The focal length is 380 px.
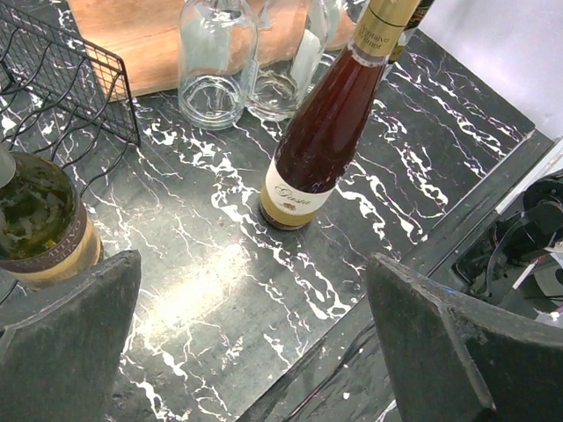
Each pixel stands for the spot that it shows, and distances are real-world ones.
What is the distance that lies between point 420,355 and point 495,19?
73.2cm

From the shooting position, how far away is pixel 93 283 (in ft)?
0.344

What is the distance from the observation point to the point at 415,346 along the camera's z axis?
0.349 feet

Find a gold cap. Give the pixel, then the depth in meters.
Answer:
(381, 26), 0.248 meters

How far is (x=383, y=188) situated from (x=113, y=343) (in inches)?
18.80

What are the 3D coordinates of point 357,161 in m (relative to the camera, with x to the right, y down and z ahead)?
(0.109, -0.071, 0.557)

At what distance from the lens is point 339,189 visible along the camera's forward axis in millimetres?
529

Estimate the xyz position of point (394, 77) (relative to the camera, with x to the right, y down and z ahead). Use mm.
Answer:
(190, -225, 654)

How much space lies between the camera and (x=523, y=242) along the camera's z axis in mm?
495

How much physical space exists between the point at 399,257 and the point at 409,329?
411mm

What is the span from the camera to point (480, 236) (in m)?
0.547

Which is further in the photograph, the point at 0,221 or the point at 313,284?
the point at 313,284

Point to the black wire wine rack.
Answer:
(50, 61)

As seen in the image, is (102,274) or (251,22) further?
(251,22)

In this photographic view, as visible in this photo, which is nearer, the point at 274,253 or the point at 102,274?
the point at 102,274

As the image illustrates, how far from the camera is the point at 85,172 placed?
1.490 ft

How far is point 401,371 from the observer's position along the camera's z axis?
11.6 centimetres

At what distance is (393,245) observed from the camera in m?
0.509

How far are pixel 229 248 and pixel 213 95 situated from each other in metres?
0.189
